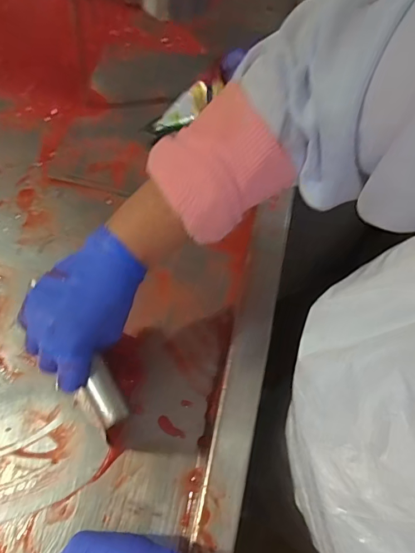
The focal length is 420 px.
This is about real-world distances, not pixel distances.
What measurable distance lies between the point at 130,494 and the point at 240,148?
0.333m

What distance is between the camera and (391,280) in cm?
22.2

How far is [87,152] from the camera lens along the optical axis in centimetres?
61.0

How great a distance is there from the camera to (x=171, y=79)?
2.223ft

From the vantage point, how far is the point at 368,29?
0.293 metres

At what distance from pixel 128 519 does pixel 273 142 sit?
358 mm

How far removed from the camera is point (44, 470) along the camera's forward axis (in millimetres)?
394

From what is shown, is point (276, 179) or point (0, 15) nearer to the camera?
point (276, 179)

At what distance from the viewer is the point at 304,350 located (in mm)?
271

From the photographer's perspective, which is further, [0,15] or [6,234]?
[0,15]

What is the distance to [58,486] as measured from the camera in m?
0.387

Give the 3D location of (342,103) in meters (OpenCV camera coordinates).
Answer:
(0.077, -0.095, 0.297)

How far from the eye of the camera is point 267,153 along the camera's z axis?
333mm

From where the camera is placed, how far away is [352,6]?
29.9 centimetres

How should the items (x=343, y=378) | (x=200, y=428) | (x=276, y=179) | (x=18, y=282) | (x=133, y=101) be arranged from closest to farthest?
(x=343, y=378)
(x=276, y=179)
(x=200, y=428)
(x=18, y=282)
(x=133, y=101)

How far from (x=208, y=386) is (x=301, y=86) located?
29.0 cm

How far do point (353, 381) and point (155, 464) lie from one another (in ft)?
0.904

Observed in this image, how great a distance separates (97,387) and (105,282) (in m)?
0.085

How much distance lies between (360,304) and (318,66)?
15.8 centimetres

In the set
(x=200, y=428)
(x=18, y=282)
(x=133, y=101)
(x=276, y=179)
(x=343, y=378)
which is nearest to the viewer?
(x=343, y=378)

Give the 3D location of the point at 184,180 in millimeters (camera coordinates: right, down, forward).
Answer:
(-22, -64, 336)

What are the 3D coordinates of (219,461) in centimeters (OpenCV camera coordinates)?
(1.0, 18.5, 38.4)
